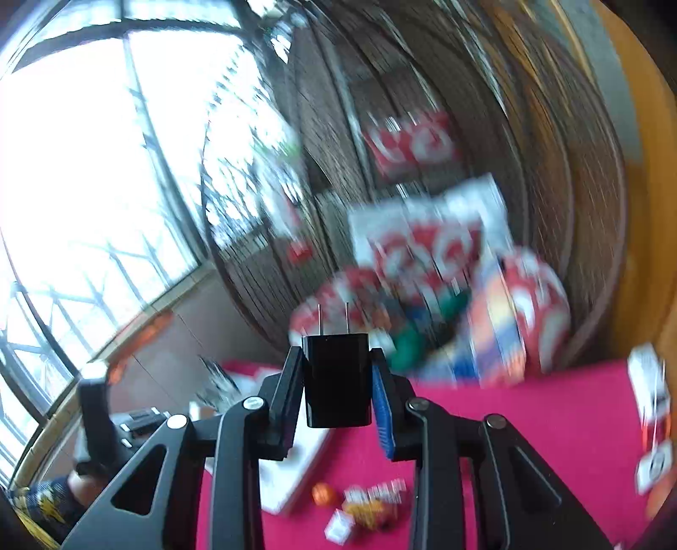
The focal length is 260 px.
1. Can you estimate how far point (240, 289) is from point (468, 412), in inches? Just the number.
23.8
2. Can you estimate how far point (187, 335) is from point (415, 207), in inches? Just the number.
32.1
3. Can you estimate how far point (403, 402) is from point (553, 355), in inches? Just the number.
17.1
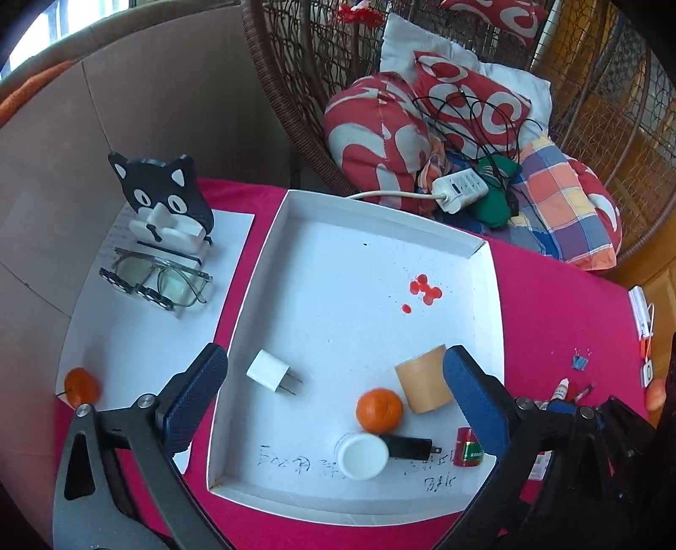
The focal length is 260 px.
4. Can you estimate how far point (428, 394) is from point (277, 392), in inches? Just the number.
5.1
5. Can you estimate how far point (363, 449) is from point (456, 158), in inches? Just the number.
25.0
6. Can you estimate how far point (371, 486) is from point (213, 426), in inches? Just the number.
5.9
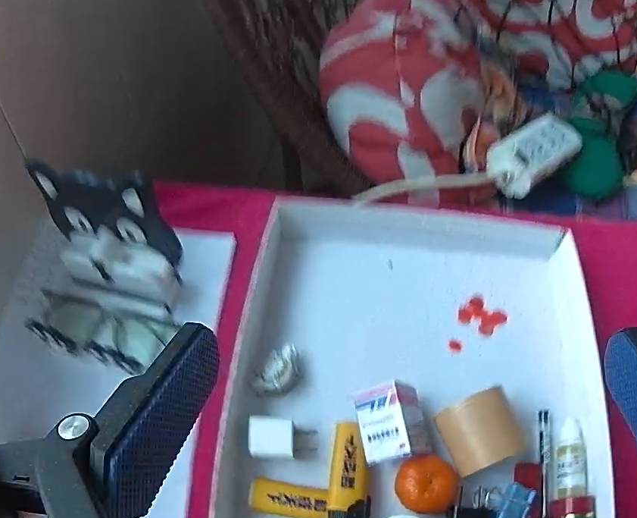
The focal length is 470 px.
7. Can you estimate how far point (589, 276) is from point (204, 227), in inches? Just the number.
13.9
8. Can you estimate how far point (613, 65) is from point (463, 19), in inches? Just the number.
11.2
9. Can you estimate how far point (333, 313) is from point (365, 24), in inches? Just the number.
11.7
